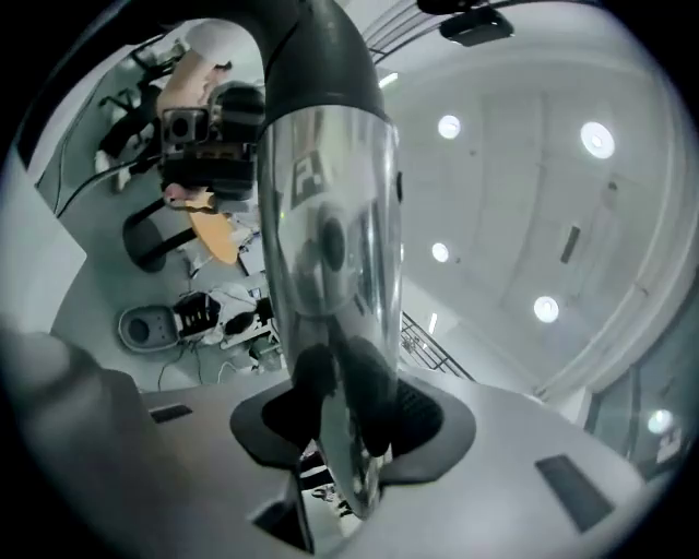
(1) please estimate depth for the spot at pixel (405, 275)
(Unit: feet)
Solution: 21.9
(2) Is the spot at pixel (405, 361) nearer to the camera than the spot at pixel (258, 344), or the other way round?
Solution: spot at pixel (258, 344)
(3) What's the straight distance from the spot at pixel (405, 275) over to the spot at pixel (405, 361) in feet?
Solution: 13.1
